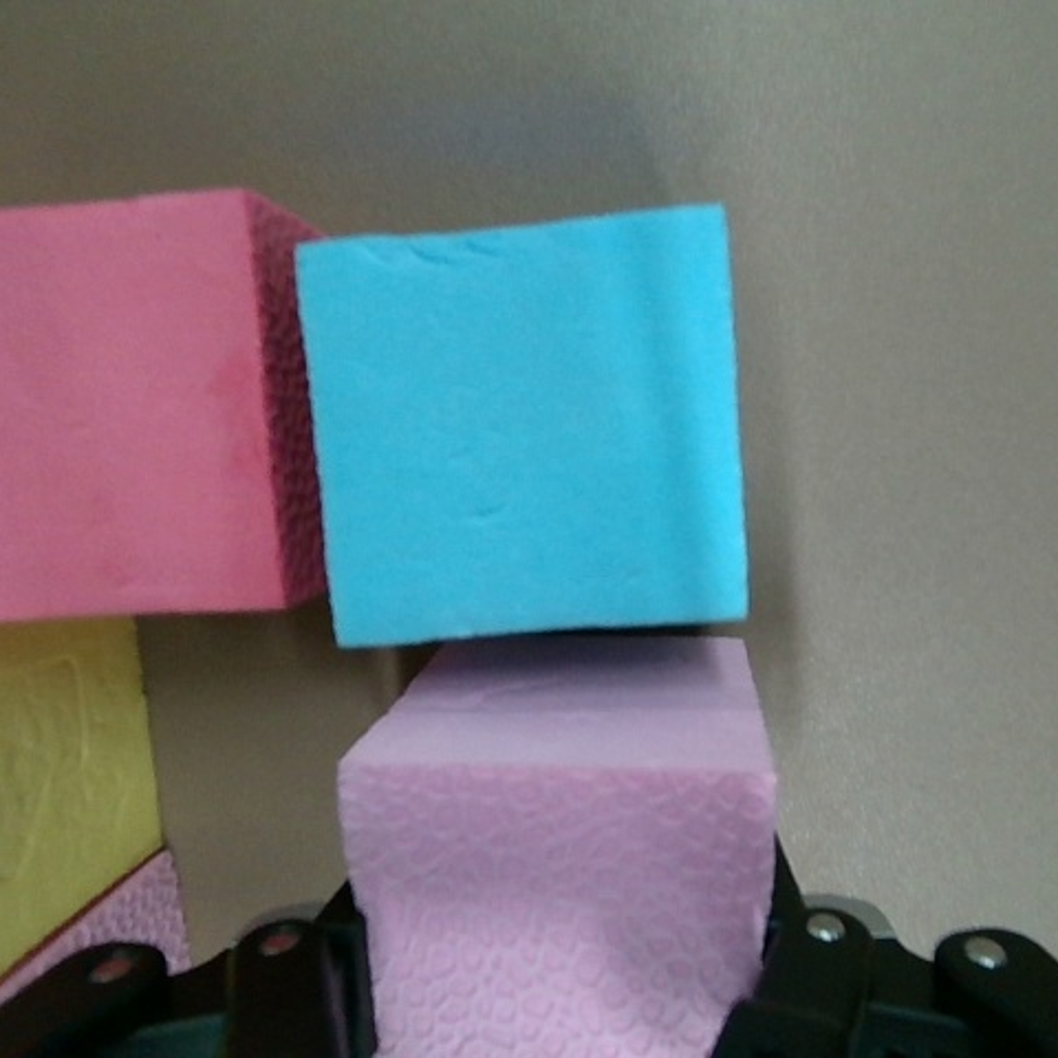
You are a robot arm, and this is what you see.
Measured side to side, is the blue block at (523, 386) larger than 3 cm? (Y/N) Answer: Y
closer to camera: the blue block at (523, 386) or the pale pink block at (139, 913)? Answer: The blue block
